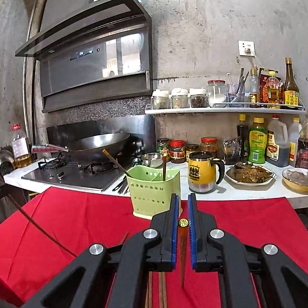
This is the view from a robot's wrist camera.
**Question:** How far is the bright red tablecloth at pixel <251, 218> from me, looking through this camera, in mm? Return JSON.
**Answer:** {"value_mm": 405}

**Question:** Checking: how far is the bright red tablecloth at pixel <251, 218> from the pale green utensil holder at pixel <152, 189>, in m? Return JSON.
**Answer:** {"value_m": 0.286}

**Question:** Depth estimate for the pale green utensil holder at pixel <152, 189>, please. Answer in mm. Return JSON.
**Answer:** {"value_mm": 443}

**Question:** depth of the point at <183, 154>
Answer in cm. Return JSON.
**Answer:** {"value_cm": 90.0}

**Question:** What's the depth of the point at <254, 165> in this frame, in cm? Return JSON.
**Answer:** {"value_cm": 76.9}

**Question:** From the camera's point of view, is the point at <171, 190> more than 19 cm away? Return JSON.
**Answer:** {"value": true}

